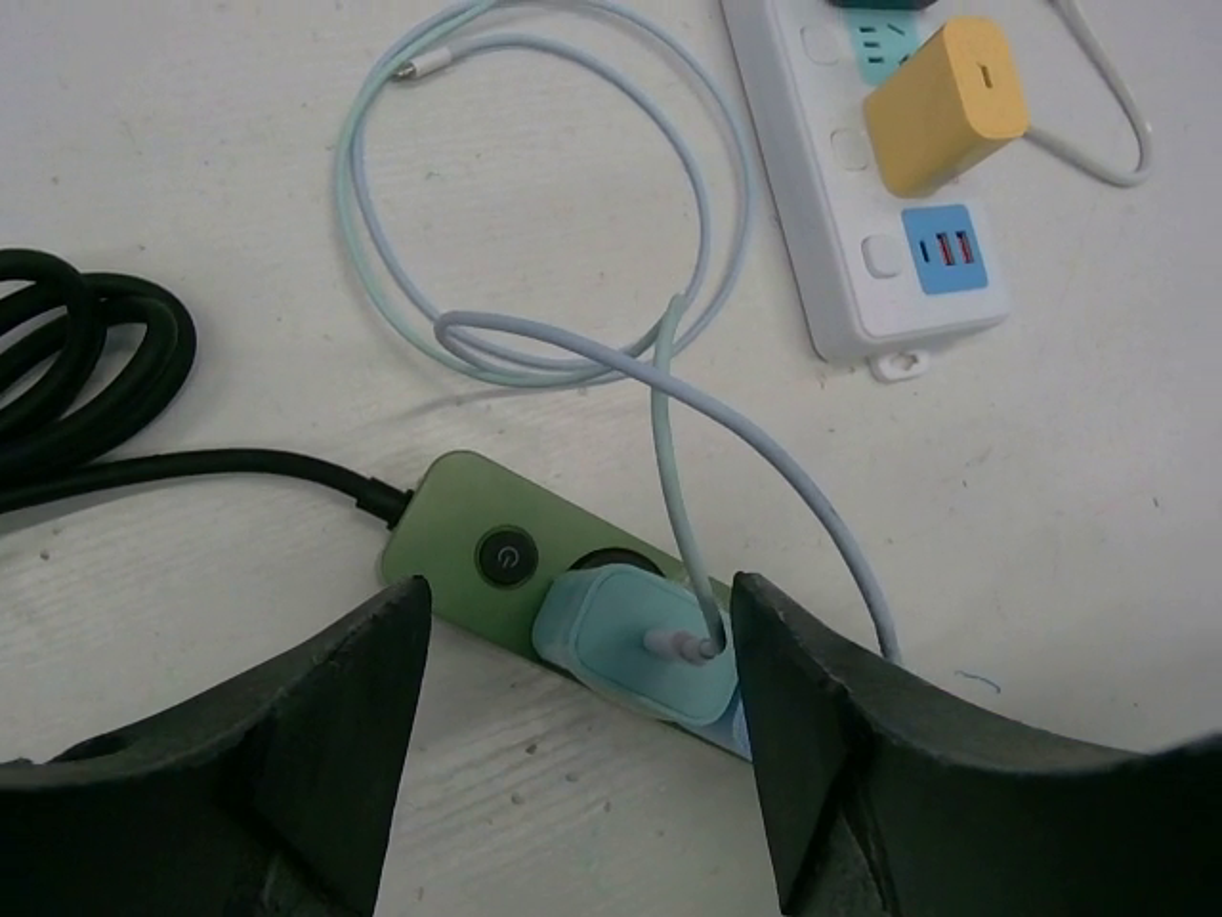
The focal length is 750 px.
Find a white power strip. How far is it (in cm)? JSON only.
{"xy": [898, 276], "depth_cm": 26.7}
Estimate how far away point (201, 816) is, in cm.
6.4
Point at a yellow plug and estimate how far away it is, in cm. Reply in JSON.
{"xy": [948, 109], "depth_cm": 24.0}
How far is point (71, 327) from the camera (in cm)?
19.2
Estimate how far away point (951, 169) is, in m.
0.255
